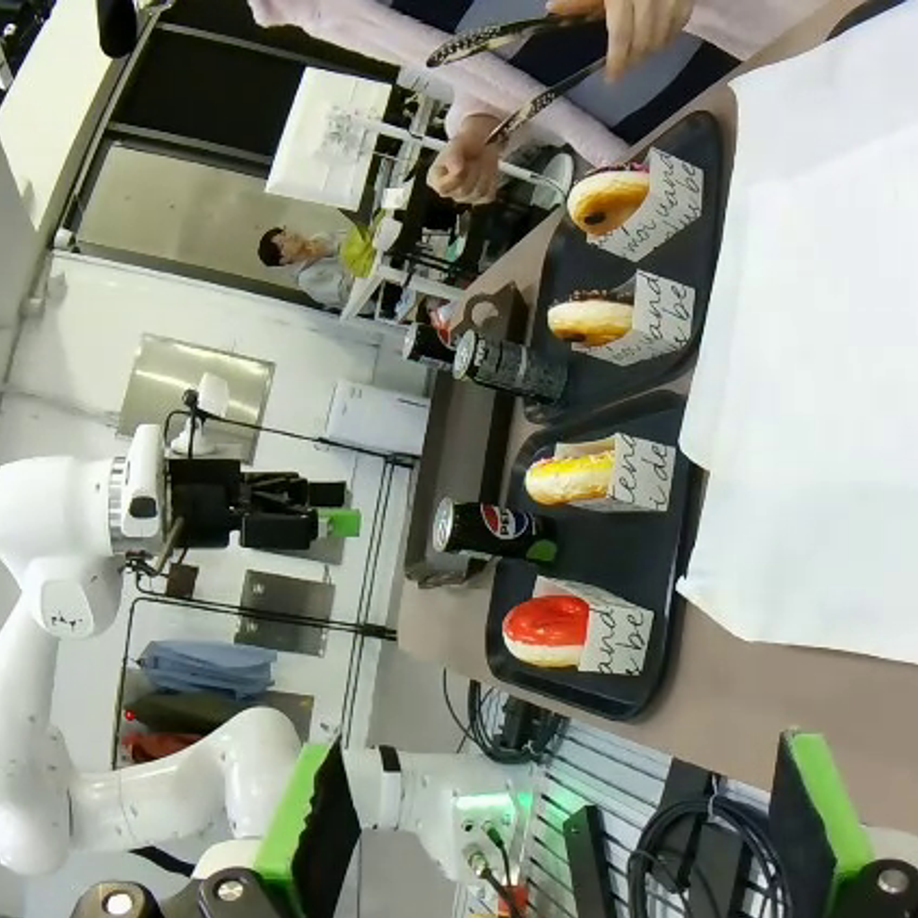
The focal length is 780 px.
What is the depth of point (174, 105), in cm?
377.0
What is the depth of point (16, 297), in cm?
331.9
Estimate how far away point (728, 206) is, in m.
0.54
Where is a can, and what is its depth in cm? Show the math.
Pixel: (505, 366)
Opposite edges: (455, 352), (566, 381)
Size in pixels = √((566 − 455)² + (381 − 352)²) = 115 px
Physical size ≈ 11.6 cm
Distance from the camera = focal length × physical size / size in pixels = 780 × 11.6 / 115 = 78.7 cm
